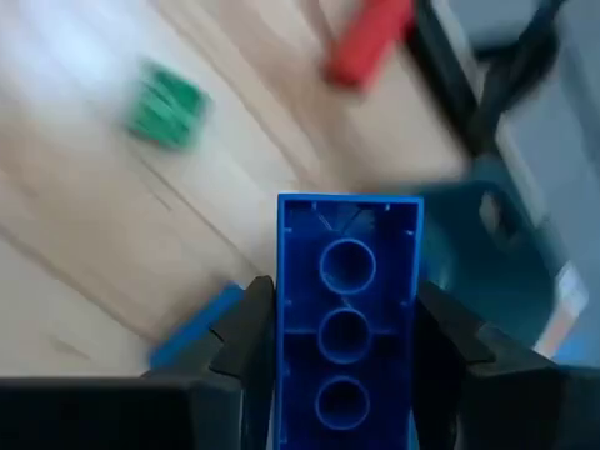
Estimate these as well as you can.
I need the green block @ 166,119 at the blue block @ 349,235. Do I move it left or right in the picture?
right
in the photo, does the green block @ 166,119 have to go down or up to get to the blue block @ 349,235?
down
How does the blue block @ 349,235 compare with the green block @ 166,119 in distance from the camera? Answer farther or closer.
closer
Would the gripper, opening to 7 centimeters, be wide enough for the green block @ 166,119? Answer yes or no.
yes
